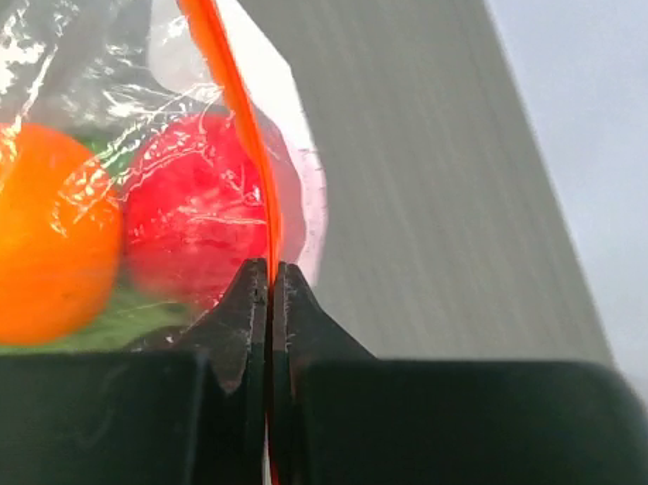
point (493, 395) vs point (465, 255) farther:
point (465, 255)
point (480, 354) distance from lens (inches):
18.2
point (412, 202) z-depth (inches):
17.7
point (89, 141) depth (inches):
7.4
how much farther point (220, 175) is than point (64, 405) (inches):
5.6
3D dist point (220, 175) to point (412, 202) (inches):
11.6
